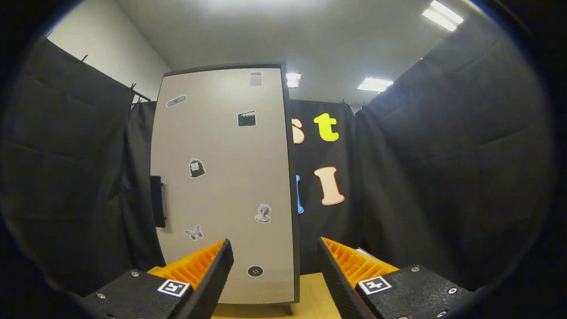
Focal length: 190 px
distance camera the cabinet at (224, 189)
Use meters.
Roughly 0.4 m
What depth does the camera see pixel (199, 54) at in meters?
Roughly 2.1 m
How far off is pixel (140, 104) from whoever took this picture in meters?
Roughly 1.1 m
Tell me how far it is between pixel (302, 116) and the cabinet at (224, 189). Use meters.
Roughly 1.1 m
What's the difference between how far pixel (353, 38) is and how far pixel (188, 288) is from the camera in meters?
Roughly 1.9 m
Looking at this photo, is pixel (370, 269) farther from the camera than pixel (316, 72)?
No
Measure pixel (370, 269) to pixel (316, 72), straight line. Use meters.
Roughly 3.3 m
Between pixel (353, 38) and pixel (199, 54), how far is it in meters?
Roughly 2.2 m
